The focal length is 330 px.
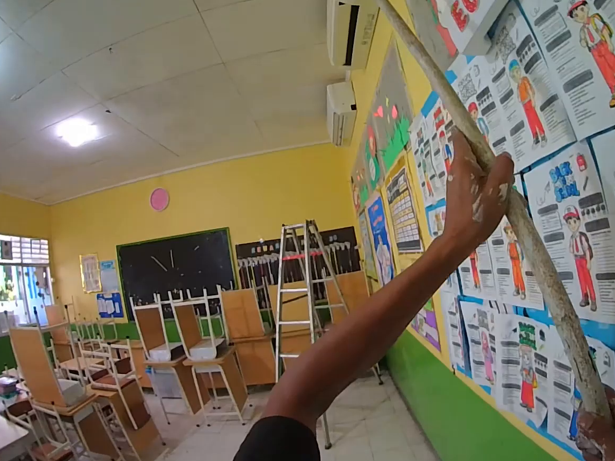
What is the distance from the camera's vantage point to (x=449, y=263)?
12.11 inches

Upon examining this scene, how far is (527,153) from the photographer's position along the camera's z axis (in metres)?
0.490

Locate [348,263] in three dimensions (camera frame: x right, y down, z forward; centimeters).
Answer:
(63.6, 51.9, 506.3)

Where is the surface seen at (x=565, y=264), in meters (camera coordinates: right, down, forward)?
(0.449, 0.073, 0.440)

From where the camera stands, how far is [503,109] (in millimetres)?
554

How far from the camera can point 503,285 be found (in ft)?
2.304

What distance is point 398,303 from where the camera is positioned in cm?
31.5

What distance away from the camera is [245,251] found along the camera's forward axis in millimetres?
5216

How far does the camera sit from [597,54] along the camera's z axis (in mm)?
256

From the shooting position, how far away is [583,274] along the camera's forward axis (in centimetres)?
38.9

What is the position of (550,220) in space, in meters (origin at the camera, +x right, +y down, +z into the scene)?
(0.433, -0.012, 0.467)

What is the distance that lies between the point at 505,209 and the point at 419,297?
13.0cm

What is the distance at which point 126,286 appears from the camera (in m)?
5.932
